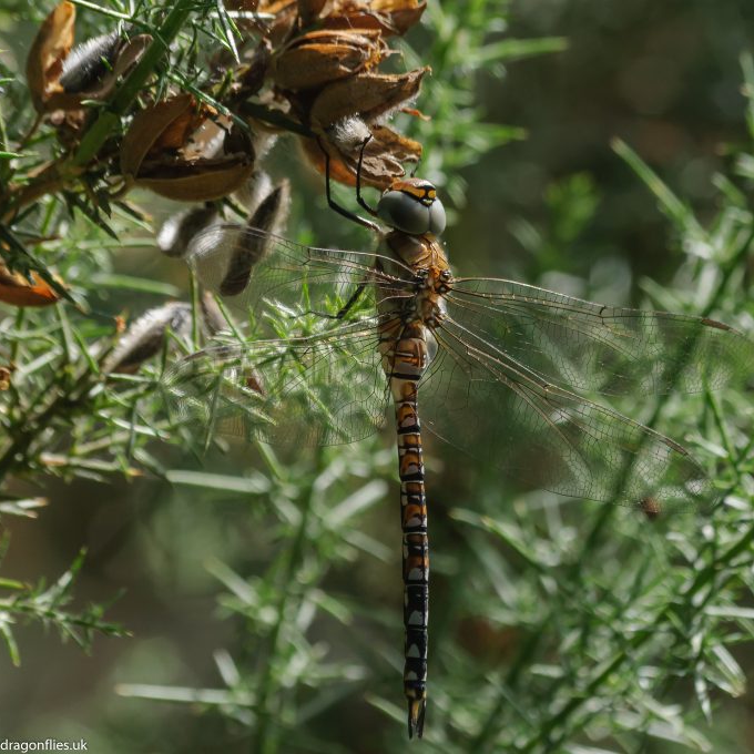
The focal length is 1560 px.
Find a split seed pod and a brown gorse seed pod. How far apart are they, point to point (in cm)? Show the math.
Split seed pod: at (186, 152), depth ≈ 16.2 cm
Brown gorse seed pod: at (255, 240), depth ≈ 17.6 cm
Gap across the image ≈ 1.0 cm
Depth gap = 17.6 − 16.2 = 1.4 cm
Total distance = √(gap across the image² + depth gap²) = √(1.0² + 1.4²) = 1.7 cm
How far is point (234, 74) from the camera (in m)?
0.16
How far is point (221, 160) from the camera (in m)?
0.16
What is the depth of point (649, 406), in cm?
23.7
